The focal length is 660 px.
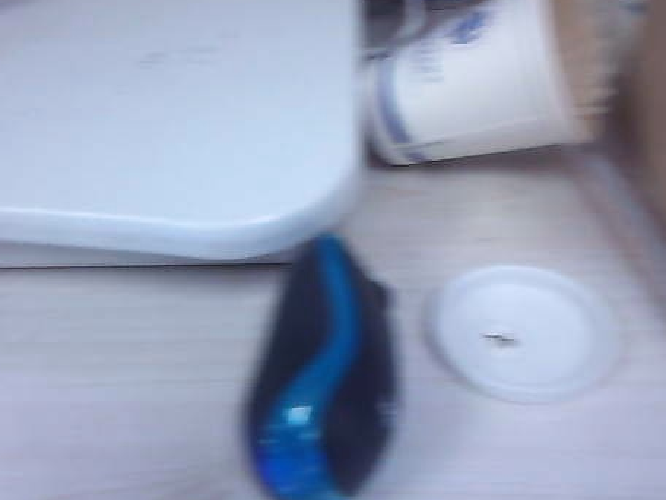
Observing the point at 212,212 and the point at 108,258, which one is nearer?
the point at 212,212

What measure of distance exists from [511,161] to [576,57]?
62 millimetres

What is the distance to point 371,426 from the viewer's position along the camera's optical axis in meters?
0.203

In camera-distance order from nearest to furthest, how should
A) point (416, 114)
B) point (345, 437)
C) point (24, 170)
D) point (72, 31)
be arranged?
point (345, 437) → point (24, 170) → point (416, 114) → point (72, 31)

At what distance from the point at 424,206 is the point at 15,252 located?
0.187 metres

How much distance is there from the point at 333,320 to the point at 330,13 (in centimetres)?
21.2

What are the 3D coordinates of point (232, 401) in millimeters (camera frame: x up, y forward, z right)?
(-57, 250, -38)

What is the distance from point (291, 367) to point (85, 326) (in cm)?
12.0

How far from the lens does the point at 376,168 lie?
1.157 ft

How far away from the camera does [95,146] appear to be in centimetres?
28.1

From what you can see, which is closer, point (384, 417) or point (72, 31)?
point (384, 417)

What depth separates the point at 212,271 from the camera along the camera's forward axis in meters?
0.301

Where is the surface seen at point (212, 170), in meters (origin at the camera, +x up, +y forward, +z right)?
(0.031, 0.264, -0.048)

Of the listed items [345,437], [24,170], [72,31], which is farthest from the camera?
[72,31]

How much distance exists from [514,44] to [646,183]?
0.110m

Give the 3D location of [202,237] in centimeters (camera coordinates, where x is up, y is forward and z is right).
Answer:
(0.4, 24.1, -4.7)

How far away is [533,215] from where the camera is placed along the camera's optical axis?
32.1 cm

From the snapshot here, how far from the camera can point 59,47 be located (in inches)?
13.71

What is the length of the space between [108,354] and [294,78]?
14.9 centimetres

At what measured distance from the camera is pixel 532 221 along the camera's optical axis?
0.318 metres

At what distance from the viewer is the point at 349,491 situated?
20.2 centimetres

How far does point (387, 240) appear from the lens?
0.313m

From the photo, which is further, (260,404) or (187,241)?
(187,241)
